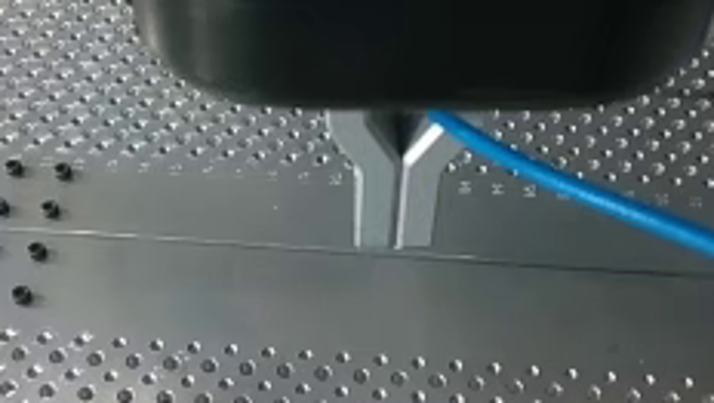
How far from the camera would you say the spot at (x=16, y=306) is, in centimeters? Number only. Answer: 51
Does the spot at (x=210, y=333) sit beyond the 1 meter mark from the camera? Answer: no
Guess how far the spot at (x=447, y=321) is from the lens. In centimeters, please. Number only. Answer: 52
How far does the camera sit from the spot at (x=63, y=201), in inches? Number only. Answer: 22
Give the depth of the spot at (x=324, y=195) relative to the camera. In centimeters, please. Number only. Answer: 57
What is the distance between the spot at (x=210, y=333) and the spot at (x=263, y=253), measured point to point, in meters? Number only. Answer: 0.06
